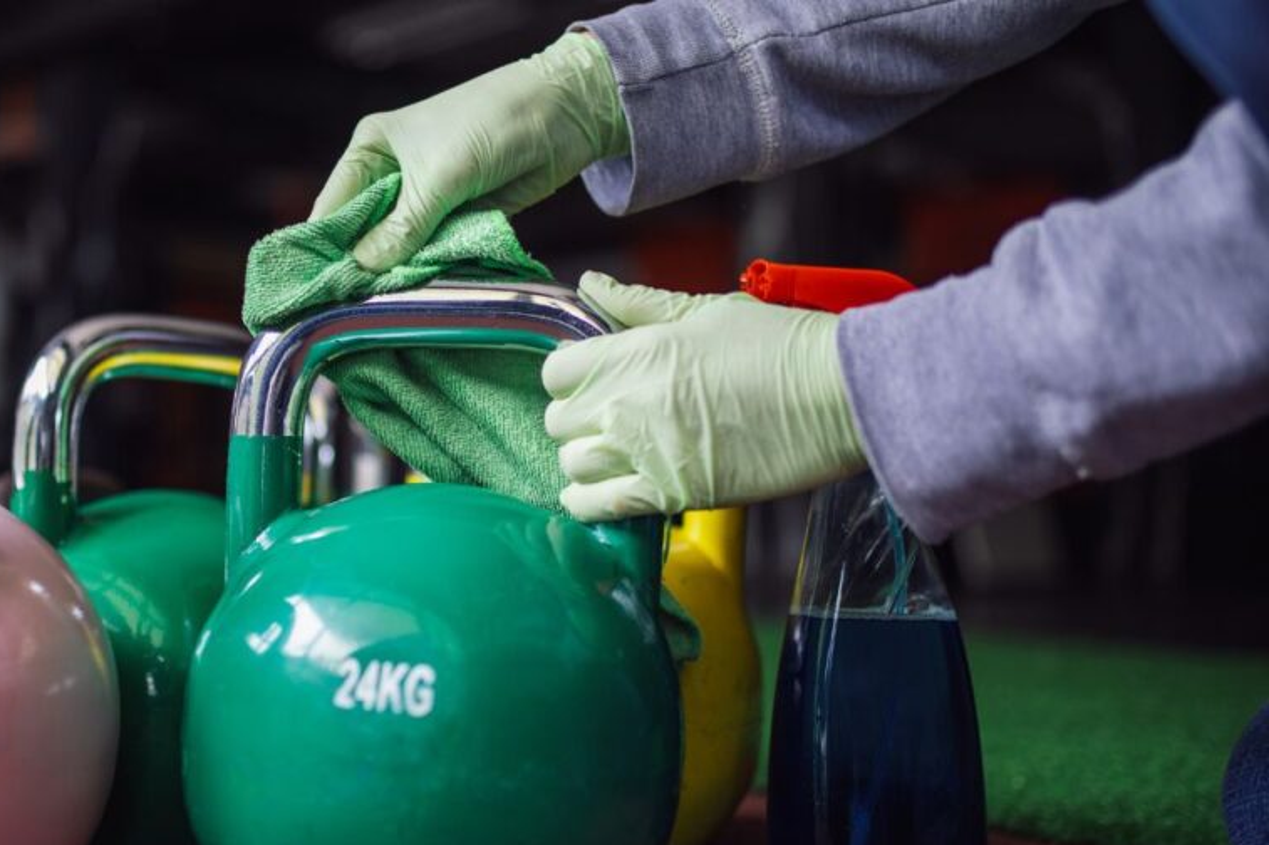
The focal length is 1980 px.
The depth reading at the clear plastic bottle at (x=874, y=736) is 875mm.
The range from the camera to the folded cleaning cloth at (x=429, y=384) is 936mm.
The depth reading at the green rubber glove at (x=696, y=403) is 865mm.
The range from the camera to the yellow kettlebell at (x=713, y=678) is 985mm.
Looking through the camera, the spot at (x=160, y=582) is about 938mm away.
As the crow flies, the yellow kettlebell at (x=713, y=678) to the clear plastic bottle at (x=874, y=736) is 124mm.
